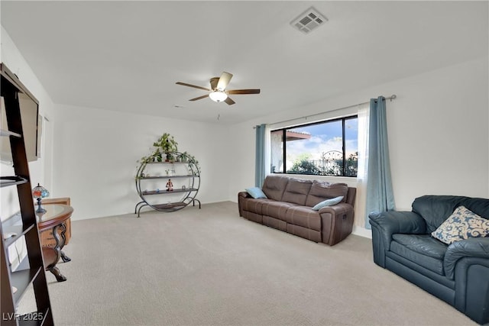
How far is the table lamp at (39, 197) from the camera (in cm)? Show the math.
Edges: (39, 183), (39, 213)
Real size ≈ 34.7 cm
Size in pixels = 213 − 183 = 30 px
Focal length ≈ 220 px
Depth = focal length × real size / size in pixels = 220 × 34.7 / 30 = 254.5 cm
